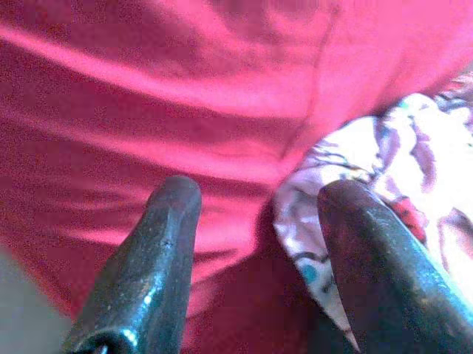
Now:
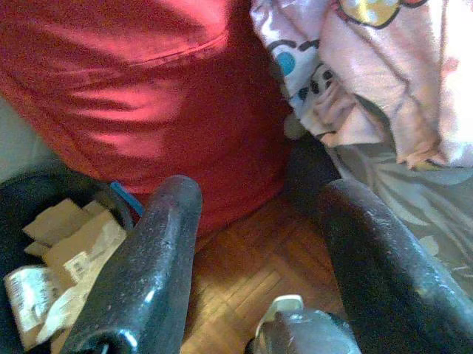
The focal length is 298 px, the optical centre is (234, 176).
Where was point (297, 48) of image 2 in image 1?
[317, 260]
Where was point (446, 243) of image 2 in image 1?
out of view
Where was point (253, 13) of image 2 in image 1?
[277, 225]
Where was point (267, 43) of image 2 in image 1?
[291, 254]
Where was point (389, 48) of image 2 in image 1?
hidden
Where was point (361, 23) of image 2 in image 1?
hidden
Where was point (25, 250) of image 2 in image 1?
out of view
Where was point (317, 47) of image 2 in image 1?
hidden
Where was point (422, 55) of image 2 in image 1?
hidden
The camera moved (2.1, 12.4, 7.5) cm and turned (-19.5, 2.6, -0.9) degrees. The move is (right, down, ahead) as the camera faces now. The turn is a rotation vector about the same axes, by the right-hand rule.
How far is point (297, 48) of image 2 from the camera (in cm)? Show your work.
Same point in image 1: (317, 260)
Lens distortion: small
Without the rotation = (317, 260) rotated by (19.5, -2.6, 0.9) degrees = (299, 157)
Shift in y = 157 − 48 = 109 px
Pixels from centre = 157 − 176 = -19 px
Depth = (focal length × move down − pixels from centre × move ahead) / shift = (298 × 12.4 − (-19) × 7.5) / 109 = (3695.2 − (-142.5)) / 109 = 3837.7 / 109 = 35.2 cm
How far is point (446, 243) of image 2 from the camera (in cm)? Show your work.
Same point in image 1: out of view, so can't triangulate
Estimated depth ≈ 38.3 cm
